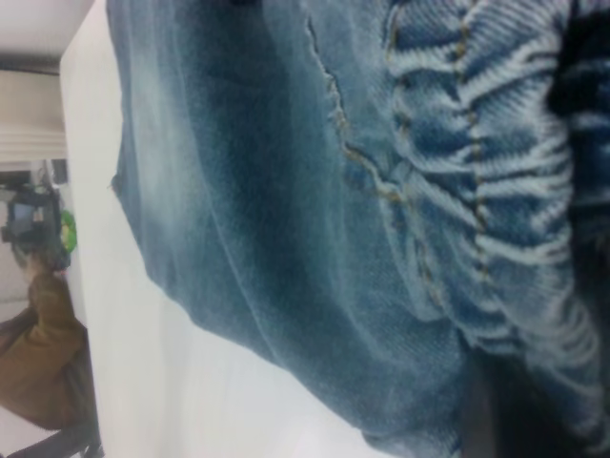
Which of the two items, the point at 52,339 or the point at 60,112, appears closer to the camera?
the point at 60,112

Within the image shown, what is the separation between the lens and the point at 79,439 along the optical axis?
2.000 meters

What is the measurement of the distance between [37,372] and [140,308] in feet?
4.940

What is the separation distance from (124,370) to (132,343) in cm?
7.2

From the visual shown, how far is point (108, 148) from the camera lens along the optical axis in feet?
2.057

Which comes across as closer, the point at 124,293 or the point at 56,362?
the point at 124,293

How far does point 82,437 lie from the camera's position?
2003 mm

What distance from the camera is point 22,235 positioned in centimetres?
226.1

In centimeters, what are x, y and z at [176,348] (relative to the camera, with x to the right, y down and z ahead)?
(-10.4, 9.7, 49.0)

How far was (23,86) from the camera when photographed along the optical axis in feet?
3.077

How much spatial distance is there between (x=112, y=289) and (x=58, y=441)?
5.231ft

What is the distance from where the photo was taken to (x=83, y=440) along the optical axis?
6.568ft

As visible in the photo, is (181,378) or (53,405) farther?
(53,405)

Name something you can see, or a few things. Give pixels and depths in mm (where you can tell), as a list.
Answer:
- brown sleeve (43, 354): 1850 mm
- ruched denim (496, 191)

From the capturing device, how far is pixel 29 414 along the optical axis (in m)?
1.988

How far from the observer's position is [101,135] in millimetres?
649

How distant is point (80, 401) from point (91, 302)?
132.6 cm

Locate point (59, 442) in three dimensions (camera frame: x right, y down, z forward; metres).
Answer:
(-0.823, 0.713, 2.003)
